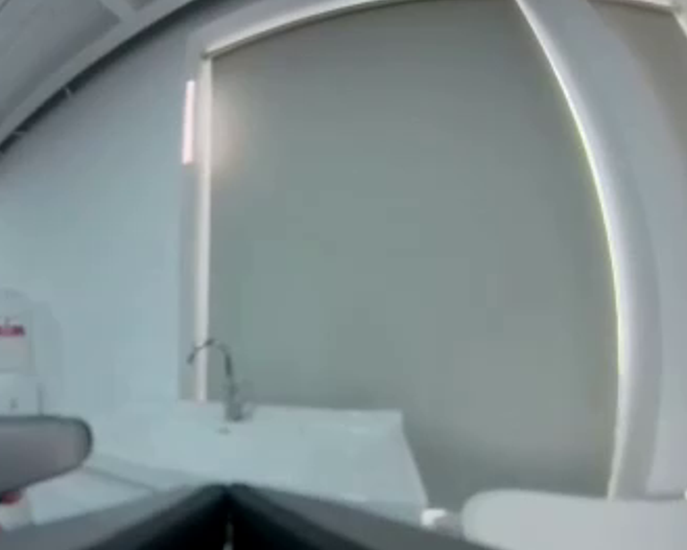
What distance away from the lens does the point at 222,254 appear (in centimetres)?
123.2

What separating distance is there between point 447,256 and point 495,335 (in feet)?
0.98

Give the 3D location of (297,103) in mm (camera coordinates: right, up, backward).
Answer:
(-158, 744, -1327)

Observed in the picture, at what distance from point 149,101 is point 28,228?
110.1cm

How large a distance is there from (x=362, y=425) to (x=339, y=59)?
1455 mm

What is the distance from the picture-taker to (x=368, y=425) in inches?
33.48

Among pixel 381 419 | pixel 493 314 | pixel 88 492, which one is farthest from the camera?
pixel 493 314

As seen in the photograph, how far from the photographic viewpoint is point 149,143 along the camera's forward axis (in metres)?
1.22

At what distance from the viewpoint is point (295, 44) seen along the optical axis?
4.597ft

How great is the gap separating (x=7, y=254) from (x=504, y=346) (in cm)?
270.3

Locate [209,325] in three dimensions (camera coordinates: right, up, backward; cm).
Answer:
(-53.0, -19.6, -117.6)

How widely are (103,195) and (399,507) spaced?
163.4cm

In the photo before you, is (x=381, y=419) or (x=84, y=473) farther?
(x=381, y=419)

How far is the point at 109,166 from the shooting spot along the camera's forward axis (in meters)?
1.23

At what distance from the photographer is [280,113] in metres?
1.33

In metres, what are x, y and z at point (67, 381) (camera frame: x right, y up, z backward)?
(-1.273, -0.480, -1.031)

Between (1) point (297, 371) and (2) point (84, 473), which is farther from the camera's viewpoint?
(1) point (297, 371)

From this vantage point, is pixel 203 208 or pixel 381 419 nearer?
pixel 381 419

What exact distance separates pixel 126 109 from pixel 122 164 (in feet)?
1.15

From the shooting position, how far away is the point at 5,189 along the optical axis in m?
1.43

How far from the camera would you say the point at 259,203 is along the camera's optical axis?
1255mm

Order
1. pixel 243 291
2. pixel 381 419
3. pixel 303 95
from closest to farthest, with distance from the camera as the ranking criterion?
pixel 381 419 → pixel 243 291 → pixel 303 95

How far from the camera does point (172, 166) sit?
116.5cm
